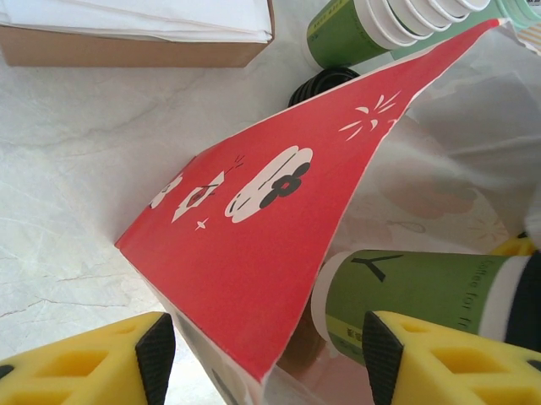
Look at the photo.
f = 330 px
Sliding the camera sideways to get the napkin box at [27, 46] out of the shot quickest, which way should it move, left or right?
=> right
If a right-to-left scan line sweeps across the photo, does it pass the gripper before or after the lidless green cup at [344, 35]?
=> after
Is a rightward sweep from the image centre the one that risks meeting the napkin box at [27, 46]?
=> no
